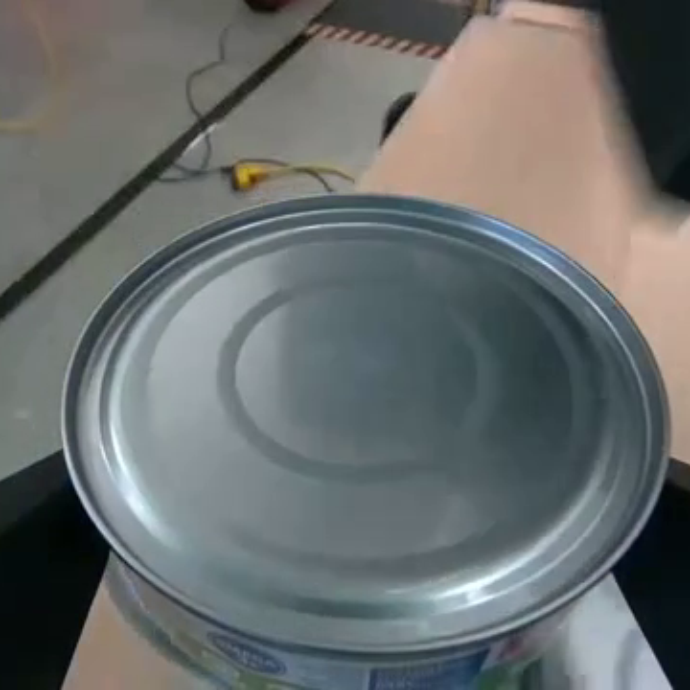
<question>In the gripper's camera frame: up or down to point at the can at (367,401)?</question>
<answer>Go up to aim at the can at (367,401).</answer>
